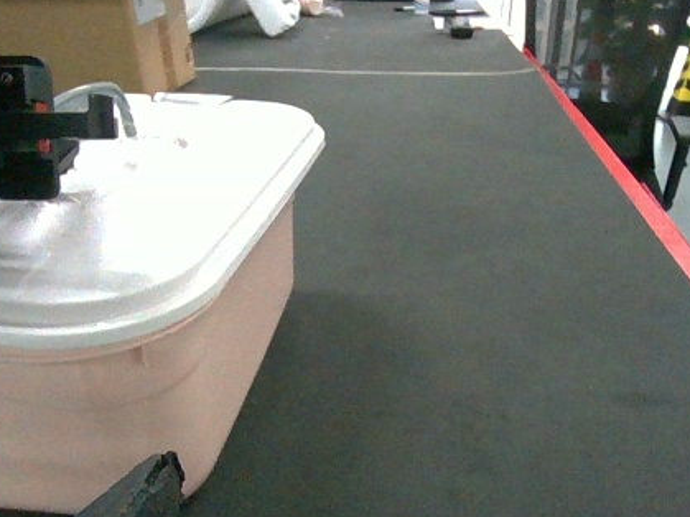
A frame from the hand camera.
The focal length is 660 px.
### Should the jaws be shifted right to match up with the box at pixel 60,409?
no

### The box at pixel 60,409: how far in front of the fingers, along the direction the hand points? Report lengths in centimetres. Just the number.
16.6

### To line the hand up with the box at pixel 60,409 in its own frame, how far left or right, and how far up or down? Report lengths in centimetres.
16.1 left / 11.7 down

